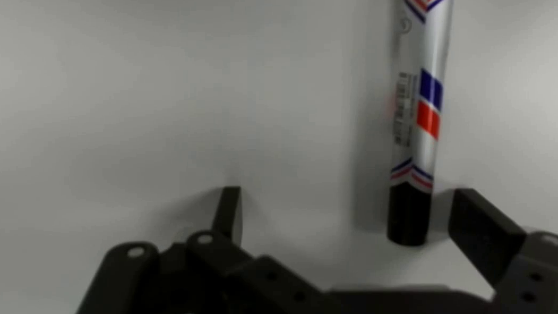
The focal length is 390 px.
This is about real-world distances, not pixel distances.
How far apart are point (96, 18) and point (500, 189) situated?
0.16 metres

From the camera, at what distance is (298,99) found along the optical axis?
14.4 cm

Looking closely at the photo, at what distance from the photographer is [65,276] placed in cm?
17.4

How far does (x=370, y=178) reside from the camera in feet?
0.51

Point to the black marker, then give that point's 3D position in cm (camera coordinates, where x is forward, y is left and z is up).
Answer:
(418, 96), at (12.9, -4.6, 2.0)

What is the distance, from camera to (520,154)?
15.0 centimetres

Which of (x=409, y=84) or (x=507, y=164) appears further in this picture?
(x=507, y=164)

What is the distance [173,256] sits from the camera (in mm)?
115

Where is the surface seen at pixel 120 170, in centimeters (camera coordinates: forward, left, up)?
(15.6, 6.4, -0.6)

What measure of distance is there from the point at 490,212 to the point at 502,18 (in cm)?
6.6

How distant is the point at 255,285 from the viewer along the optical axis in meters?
0.09

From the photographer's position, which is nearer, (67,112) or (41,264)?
(67,112)

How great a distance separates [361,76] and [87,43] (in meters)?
0.10

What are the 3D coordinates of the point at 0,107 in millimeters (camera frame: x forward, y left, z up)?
(148, 106, 19)

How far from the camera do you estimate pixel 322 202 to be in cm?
15.9

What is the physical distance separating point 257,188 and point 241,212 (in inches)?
0.46

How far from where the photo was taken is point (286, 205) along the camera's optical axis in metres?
0.16

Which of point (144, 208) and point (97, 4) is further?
point (144, 208)
